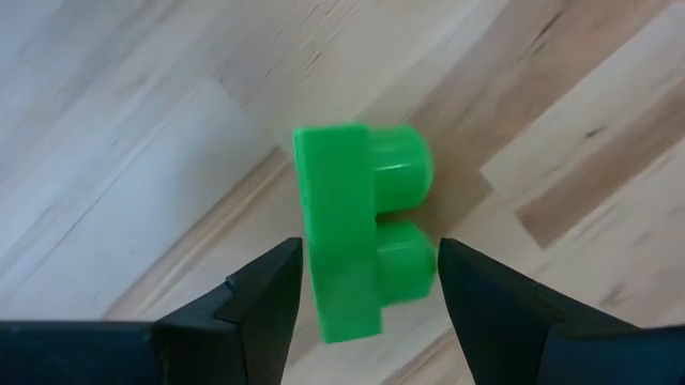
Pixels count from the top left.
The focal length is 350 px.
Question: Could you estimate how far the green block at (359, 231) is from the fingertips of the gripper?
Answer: 15 mm

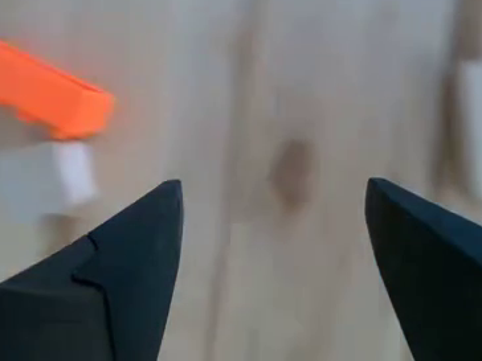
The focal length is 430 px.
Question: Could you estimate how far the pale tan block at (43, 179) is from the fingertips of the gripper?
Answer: 114 mm

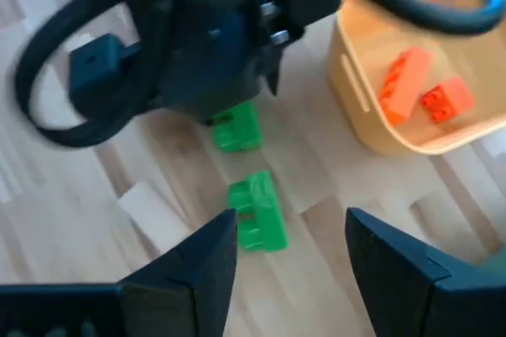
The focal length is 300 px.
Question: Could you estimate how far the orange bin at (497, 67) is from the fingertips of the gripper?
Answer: 319 mm

